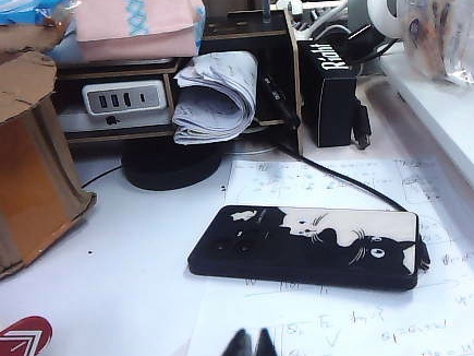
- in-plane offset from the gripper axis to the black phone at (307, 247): Right: 0.3 inches, down: 7.0 inches
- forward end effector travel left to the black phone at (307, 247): 8.4 inches
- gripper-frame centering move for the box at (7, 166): Left: 8.2 inches, down: 4.7 inches
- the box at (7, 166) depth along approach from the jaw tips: 9.0 inches
